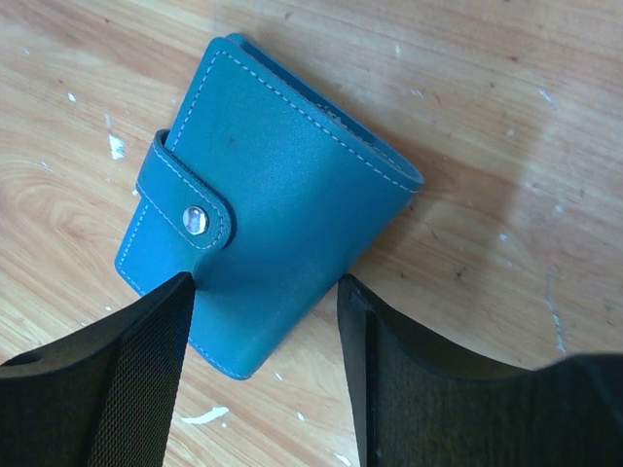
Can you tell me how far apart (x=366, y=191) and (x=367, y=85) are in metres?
0.035

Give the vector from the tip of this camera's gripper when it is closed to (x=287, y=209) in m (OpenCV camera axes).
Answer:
(0.009, -0.026, -0.026)

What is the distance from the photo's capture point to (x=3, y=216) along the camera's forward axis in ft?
0.693

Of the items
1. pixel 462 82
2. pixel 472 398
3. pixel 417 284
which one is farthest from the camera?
pixel 417 284

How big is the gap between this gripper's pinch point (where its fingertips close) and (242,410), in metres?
0.081

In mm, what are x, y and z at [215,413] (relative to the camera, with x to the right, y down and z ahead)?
(-47, 88, 202)

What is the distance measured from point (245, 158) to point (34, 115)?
12.4cm

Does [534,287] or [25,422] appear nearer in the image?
[25,422]

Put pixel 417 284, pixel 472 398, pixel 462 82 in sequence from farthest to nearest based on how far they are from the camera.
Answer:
pixel 417 284 > pixel 462 82 > pixel 472 398

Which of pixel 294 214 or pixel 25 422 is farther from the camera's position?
pixel 294 214

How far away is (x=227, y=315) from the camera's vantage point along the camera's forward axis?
0.143m

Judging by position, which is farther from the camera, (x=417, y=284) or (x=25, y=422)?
(x=417, y=284)

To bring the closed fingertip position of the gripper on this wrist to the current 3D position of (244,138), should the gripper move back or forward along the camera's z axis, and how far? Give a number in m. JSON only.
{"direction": "back", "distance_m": 0.028}

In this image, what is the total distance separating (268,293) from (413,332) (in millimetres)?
53

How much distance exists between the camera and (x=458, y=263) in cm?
13.6

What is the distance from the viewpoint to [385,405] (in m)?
0.085

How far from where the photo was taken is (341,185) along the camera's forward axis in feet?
0.380

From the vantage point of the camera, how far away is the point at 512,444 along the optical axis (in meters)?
0.046

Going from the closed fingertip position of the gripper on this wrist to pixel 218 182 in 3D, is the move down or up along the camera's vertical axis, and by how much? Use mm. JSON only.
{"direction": "up", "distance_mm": 34}

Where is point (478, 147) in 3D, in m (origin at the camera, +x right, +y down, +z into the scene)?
(0.048, -0.025, 0.123)

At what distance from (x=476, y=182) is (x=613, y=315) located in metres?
0.055

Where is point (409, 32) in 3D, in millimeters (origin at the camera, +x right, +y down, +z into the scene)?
(27, -56, 119)

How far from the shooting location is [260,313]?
0.453ft

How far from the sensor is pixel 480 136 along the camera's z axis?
0.400 ft

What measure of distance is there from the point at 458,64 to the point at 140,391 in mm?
117

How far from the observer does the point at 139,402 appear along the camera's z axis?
92 millimetres

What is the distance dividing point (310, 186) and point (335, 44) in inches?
1.79
